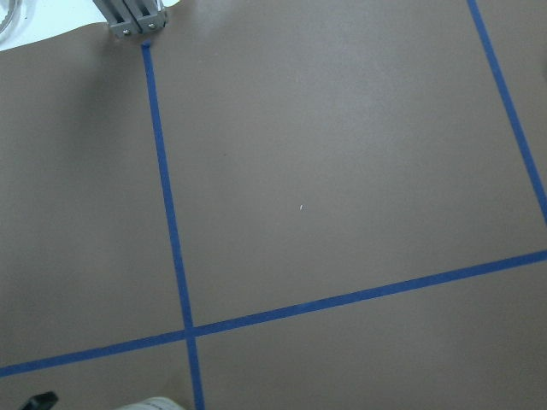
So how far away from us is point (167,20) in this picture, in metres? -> I'd estimate 0.503m.
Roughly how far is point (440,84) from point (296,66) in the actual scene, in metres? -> They're about 0.169m apart.
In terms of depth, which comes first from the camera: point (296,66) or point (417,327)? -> Pretty sure it's point (417,327).
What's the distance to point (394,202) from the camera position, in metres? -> Looks like 0.431m.
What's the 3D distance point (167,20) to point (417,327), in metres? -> Around 0.468m.
